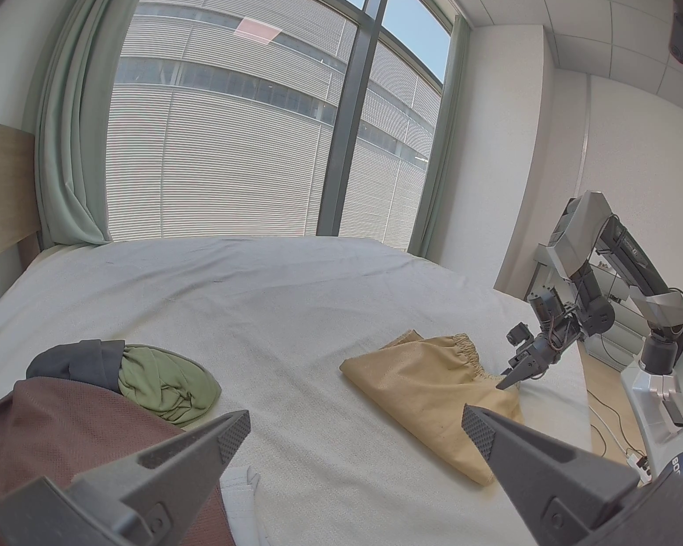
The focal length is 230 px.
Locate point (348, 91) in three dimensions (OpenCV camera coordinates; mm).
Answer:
(36, -1225, 1324)

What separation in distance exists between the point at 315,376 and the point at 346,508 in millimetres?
186

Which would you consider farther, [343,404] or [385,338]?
[385,338]

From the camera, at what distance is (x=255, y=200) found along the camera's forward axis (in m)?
1.268

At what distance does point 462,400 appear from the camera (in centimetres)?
25.5

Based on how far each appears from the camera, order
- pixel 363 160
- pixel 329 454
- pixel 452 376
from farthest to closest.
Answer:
pixel 363 160, pixel 452 376, pixel 329 454

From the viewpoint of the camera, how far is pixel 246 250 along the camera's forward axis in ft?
2.937

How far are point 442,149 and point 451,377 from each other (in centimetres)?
208.2

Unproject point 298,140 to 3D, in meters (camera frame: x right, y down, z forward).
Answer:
(-0.268, -0.826, 1.315)

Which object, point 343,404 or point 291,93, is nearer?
point 343,404

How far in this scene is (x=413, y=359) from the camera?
337 mm

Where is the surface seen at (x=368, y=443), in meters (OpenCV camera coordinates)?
(0.031, 0.199, 0.221)

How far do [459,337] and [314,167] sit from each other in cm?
141.3

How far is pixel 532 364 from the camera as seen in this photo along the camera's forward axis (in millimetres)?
272

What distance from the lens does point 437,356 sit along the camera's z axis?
0.361 metres

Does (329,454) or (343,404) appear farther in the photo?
(343,404)

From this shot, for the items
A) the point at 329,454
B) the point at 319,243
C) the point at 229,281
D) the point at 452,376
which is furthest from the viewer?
the point at 319,243

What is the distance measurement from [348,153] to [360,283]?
107.5cm

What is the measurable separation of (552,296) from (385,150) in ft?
5.545

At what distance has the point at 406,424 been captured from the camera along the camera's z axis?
0.777 ft

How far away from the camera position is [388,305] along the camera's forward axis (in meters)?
0.605

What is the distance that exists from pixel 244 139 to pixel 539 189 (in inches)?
105.18

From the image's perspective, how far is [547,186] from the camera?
1.777 m
